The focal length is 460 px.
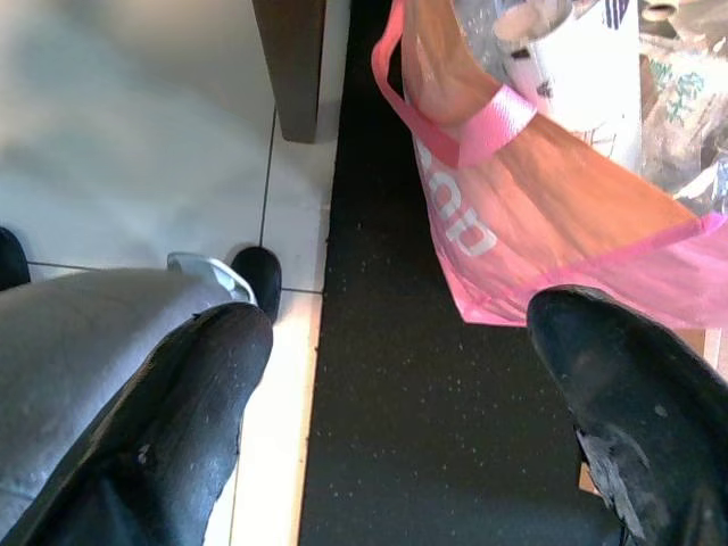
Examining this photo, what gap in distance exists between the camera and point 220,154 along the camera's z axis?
1.890ft

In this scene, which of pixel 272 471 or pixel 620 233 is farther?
pixel 272 471

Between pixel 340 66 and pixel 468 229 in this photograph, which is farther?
pixel 340 66

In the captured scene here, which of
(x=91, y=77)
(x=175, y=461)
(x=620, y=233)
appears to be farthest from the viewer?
(x=91, y=77)

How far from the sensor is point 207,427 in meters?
0.07

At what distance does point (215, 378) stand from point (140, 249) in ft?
1.87

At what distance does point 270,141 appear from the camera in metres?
0.58

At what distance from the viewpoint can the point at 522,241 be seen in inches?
11.84

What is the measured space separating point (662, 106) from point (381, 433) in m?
0.48

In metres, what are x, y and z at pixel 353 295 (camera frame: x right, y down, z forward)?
(-0.013, 0.037, 0.609)

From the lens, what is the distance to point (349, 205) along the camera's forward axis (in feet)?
2.02

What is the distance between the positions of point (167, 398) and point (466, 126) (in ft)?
0.74

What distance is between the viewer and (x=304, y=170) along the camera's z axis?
0.59 metres

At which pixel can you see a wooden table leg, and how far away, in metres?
[290, 63], 0.354 metres

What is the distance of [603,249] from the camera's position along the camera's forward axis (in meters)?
0.25

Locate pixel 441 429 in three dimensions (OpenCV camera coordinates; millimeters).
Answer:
(107, 220, 611)

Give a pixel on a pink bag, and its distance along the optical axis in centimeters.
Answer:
[535, 217], 27.6 centimeters

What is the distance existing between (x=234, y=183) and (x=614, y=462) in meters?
0.56

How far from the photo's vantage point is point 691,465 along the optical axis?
0.06 meters
